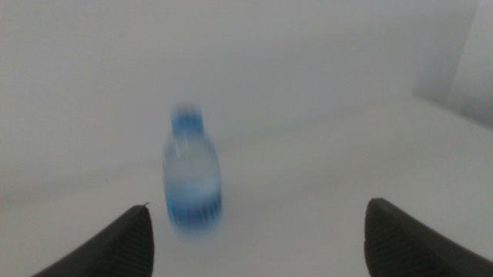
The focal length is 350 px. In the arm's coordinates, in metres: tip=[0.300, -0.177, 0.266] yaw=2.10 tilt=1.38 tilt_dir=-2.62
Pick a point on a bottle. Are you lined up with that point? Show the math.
Bottle: pixel (191, 181)
Where the gripper would land if it went straight down: below the image
Gap right in the image ≈ -0.058 m
Gap up in the image ≈ 0.208 m
Image right, in the arm's axes = (cos(yaw), sin(yaw)) = (cos(2.10), sin(2.10)) = (-0.505, 0.863)
Image up, in the arm's axes = (-sin(yaw), cos(yaw)) = (-0.863, -0.505)
Move = gap right × image right + gap up × image up = -0.058 × (-0.505, 0.863) + 0.208 × (-0.863, -0.505) = (-0.150, -0.155) m
New position = tip + move = (0.300, -0.177) + (-0.150, -0.155) = (0.150, -0.332) m
Length of the move = √((-0.150)² + (-0.155)²) = 0.216 m
Lined up (within 0.02 m)? 0.216 ≥ 0.02, so no
